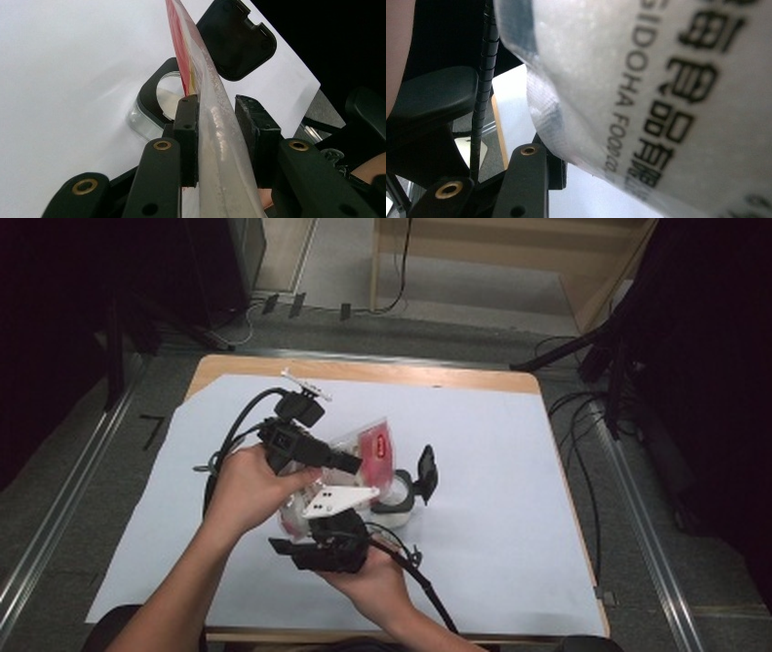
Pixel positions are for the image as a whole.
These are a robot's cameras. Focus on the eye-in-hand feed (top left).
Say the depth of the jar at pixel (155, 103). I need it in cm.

Roughly 20.1 cm

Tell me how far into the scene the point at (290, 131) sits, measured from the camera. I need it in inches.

Roughly 15.1 in

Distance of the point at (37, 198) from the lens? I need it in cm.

Roughly 20.5 cm

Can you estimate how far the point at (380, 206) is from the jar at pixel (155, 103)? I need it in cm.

Roughly 17.0 cm

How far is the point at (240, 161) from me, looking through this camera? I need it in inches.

Roughly 2.9 in

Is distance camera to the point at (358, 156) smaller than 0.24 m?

No

